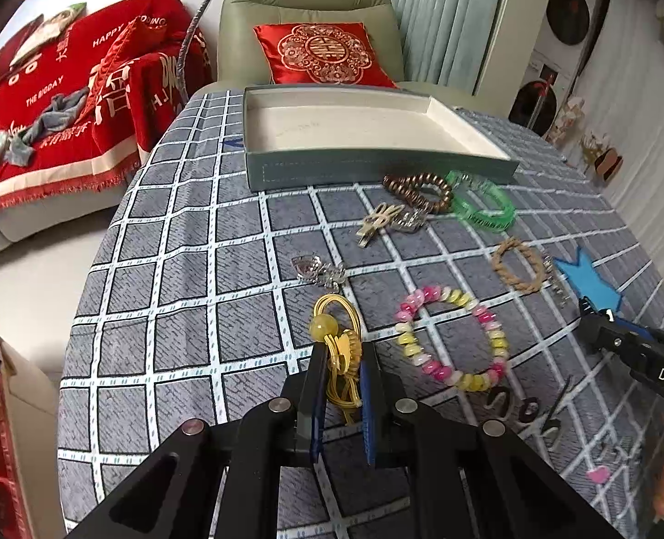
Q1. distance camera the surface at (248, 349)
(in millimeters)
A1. 136 mm

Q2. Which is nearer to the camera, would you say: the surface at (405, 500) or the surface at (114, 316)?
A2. the surface at (405, 500)

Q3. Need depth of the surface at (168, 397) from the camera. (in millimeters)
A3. 114 mm

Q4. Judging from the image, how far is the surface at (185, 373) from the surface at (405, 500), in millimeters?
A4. 122 mm

